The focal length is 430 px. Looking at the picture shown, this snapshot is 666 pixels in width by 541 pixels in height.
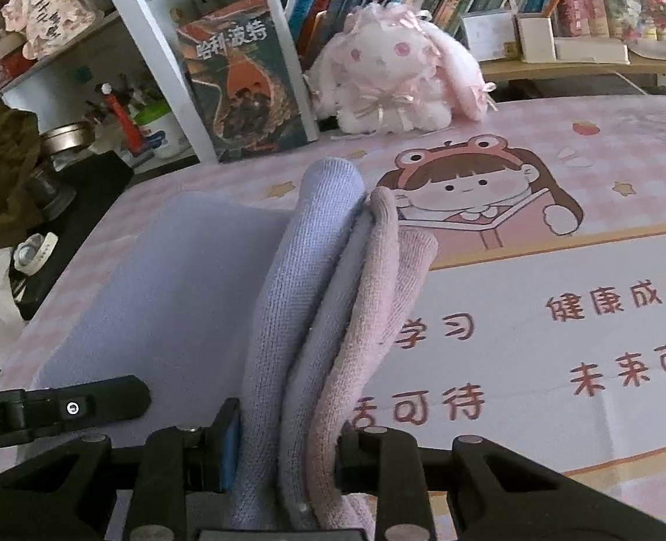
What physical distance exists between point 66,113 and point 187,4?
0.406 m

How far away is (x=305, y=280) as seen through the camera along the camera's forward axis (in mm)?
133

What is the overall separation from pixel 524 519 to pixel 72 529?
2.73 inches

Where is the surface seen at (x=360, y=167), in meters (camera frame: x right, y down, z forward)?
(0.036, -0.128, 0.532)

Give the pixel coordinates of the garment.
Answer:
(323, 315)

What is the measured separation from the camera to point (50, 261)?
0.569m

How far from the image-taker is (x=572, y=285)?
1.019ft

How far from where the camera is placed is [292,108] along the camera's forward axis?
1.898ft

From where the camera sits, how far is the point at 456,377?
0.283 meters

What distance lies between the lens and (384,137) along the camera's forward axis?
0.572m

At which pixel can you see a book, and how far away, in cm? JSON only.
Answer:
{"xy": [247, 81], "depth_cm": 57.9}

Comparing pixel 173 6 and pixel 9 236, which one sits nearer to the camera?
pixel 9 236

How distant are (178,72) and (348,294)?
61.8cm

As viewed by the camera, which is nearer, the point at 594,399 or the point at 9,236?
the point at 594,399

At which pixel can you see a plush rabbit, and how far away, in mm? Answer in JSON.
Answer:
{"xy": [387, 76], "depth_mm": 513}

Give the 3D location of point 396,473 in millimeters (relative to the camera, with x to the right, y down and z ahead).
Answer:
(13, 37, 74)

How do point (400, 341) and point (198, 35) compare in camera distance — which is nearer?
point (400, 341)

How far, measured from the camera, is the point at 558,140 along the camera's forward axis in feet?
1.531

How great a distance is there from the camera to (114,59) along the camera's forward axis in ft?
2.801

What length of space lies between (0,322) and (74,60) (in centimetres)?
70.3
